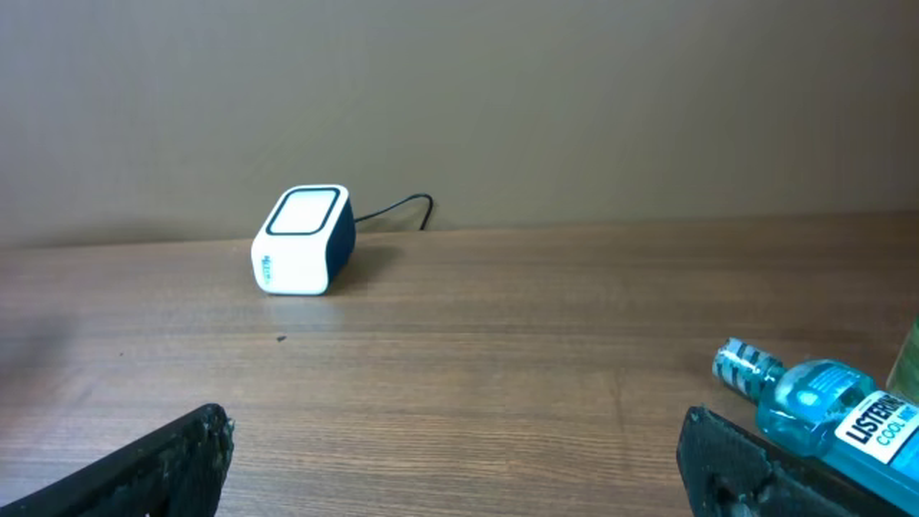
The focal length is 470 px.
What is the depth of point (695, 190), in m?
0.58
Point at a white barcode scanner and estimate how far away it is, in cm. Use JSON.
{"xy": [305, 239], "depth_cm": 49.3}
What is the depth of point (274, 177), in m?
0.64
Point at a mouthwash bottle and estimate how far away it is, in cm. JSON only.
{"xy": [840, 422], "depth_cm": 25.5}
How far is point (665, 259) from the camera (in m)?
0.51
